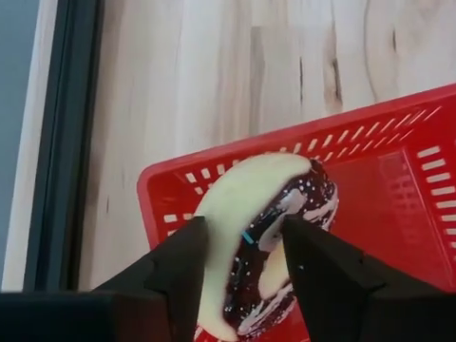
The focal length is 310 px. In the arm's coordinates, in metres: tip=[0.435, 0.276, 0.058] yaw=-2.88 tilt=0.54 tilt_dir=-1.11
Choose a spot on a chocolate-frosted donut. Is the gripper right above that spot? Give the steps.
Chocolate-frosted donut: pixel (267, 220)
Going straight down, the gripper lands at: (247, 227)
Error right in the picture: about 0.007 m
Error up in the picture: about 0.002 m
Picture right, in the arm's axes = (cos(yaw), sin(yaw)) = (cos(-2.88), sin(-2.88)) = (-0.966, -0.259)
Picture up, in the arm's axes = (-sin(yaw), cos(yaw)) = (0.259, -0.966)
Move = error right * picture right + error up * picture up = 0.007 * (-0.966, -0.259) + 0.002 * (0.259, -0.966) = (-0.006, -0.004) m
New position = tip + move = (0.435, 0.276) + (-0.006, -0.004) = (0.429, 0.272) m
Distance to move = sqrt((-0.006)^2 + (-0.004)^2) = 0.007 m
Lined up (within 0.02 m)? 0.007 < 0.02, so yes
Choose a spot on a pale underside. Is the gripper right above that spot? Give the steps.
Pale underside: pixel (217, 237)
Going straight down, the gripper lands at: (247, 227)
Error right in the picture: about -0.009 m
Error up in the picture: about -0.003 m
Picture right, in the arm's axes = (cos(yaw), sin(yaw)) = (cos(-2.88), sin(-2.88)) = (-0.966, -0.259)
Picture up, in the arm's axes = (-sin(yaw), cos(yaw)) = (0.259, -0.966)
Move = error right * picture right + error up * picture up = -0.009 * (-0.966, -0.259) + (-0.003) * (0.259, -0.966) = (0.008, 0.005) m
New position = tip + move = (0.435, 0.276) + (0.008, 0.005) = (0.443, 0.281) m
Distance to move = sqrt(0.008^2 + 0.005^2) = 0.009 m
Lined up (within 0.02 m)? 0.009 < 0.02, so yes
